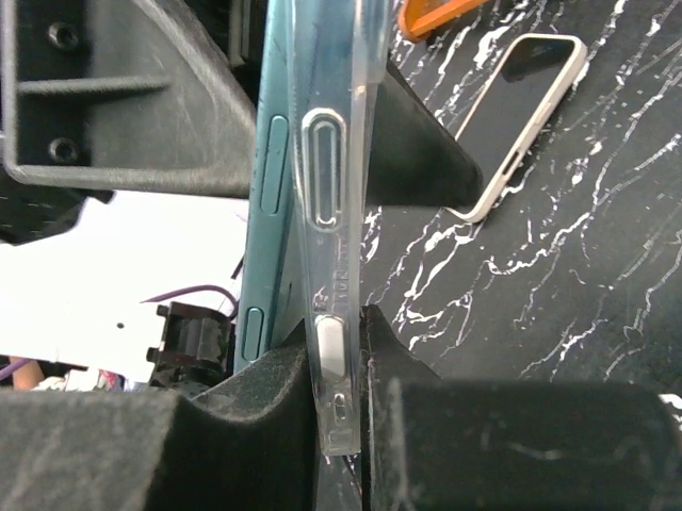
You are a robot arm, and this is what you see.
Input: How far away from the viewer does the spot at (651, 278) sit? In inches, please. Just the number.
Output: 9.1
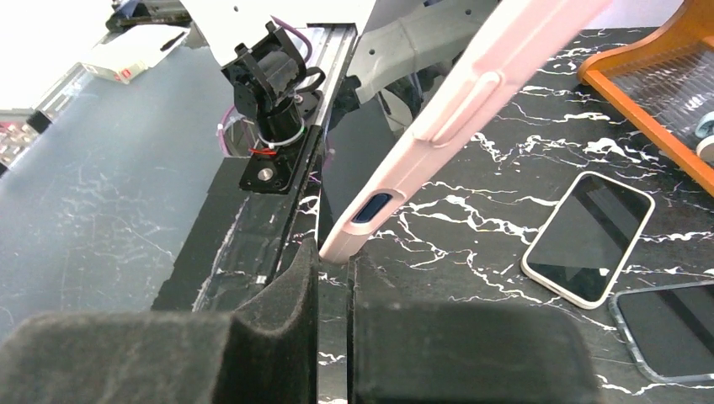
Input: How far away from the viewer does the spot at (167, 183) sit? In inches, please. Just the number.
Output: 19.8
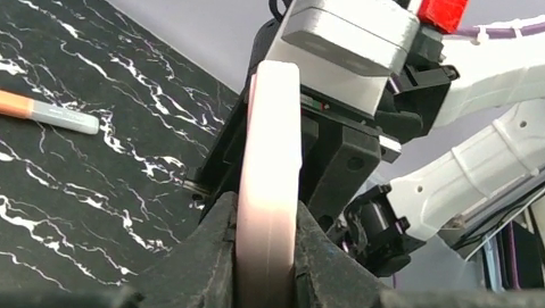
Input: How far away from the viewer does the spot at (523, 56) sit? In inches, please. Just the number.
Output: 13.8
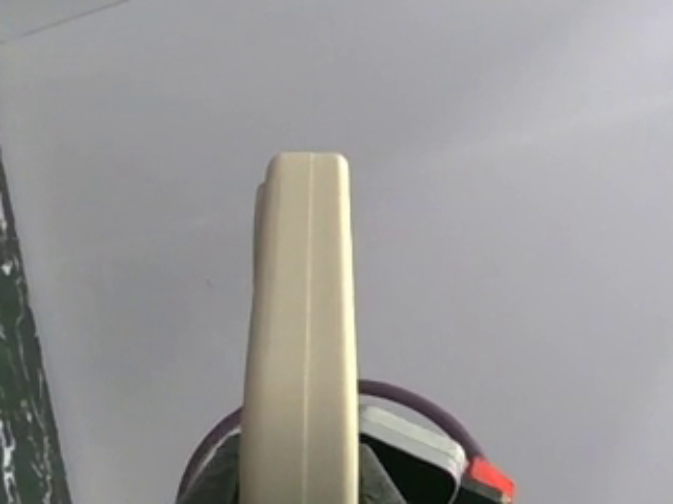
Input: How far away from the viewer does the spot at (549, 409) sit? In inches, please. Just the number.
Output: 30.4
